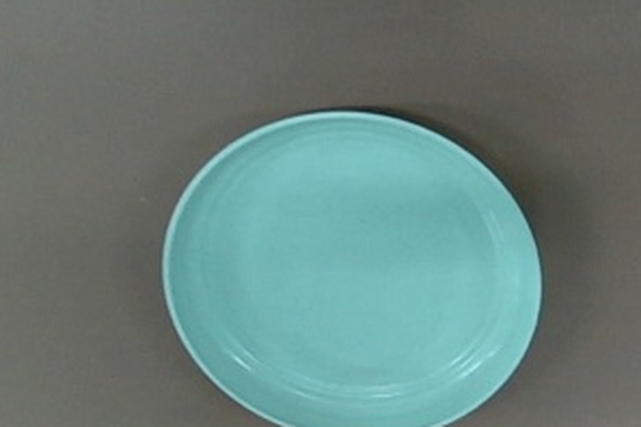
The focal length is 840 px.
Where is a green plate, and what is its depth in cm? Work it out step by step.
Location: (355, 262)
Endpoints: (165, 277), (540, 277)
Size in pixels = 540 - 165 = 375 px
Real size ~ 19.6 cm
Depth = focal length * real size / size in pixels = 840 * 19.6 / 375 = 43.9 cm
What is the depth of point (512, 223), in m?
0.424
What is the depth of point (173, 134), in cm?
42.5
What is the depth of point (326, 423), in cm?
48.6
